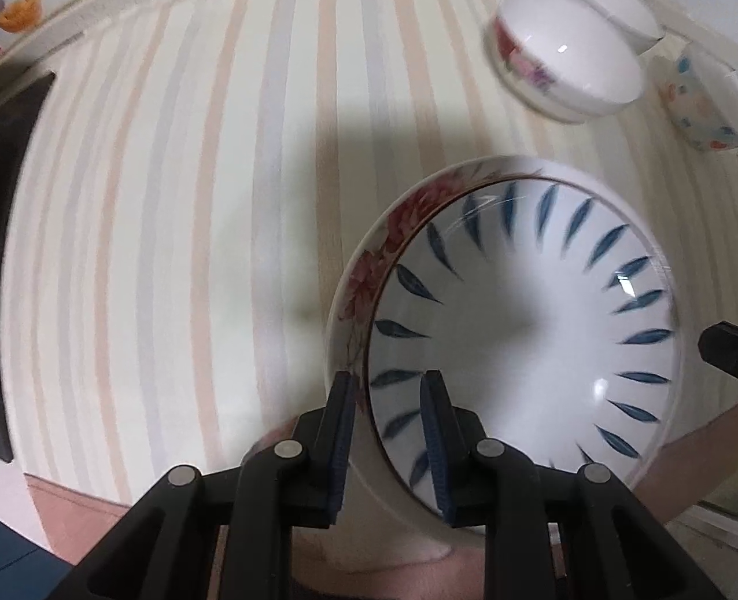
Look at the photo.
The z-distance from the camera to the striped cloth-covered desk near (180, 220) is 21.5 cm.
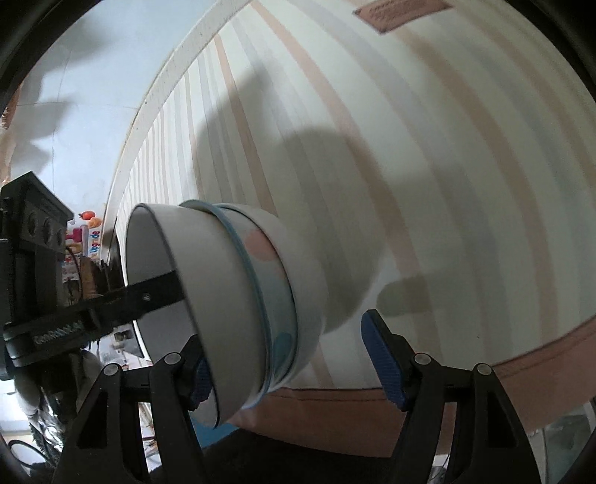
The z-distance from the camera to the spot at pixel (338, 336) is 14.6 cm.
